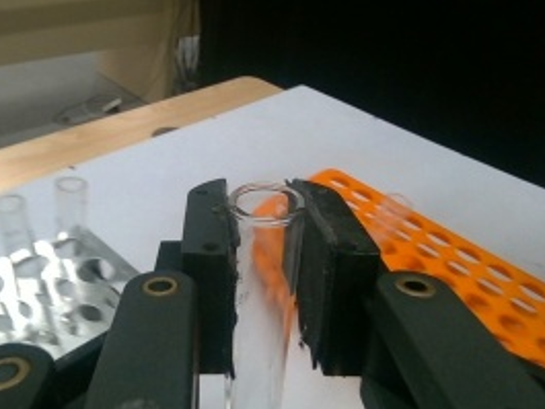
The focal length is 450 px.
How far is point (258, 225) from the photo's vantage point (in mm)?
86

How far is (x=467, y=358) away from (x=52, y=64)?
2.609m

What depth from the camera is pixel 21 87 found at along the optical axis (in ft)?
6.510

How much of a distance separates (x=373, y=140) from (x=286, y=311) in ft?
1.662

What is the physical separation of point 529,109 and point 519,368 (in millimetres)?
1167

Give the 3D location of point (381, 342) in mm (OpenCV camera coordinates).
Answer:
(18, 24, 79)

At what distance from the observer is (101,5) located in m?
1.565

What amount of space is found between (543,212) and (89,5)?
5.130 feet

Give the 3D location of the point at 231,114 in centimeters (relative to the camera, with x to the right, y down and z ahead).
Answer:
(-5.4, -11.5, 57.0)

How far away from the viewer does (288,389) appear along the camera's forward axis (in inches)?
10.88

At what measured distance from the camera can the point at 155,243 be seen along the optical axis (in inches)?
13.90

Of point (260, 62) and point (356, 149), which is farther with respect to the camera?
point (260, 62)

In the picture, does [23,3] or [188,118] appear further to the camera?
[23,3]

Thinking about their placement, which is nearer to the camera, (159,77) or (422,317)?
(422,317)

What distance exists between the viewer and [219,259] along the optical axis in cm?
8.0

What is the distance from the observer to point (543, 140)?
107.1 cm

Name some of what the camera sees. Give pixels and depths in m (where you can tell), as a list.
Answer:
- orange rack [498,282]: 0.324 m
- clear glass test tube [258,313]
- faint clear tube [395,210]

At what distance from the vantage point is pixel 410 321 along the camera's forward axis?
0.068 m
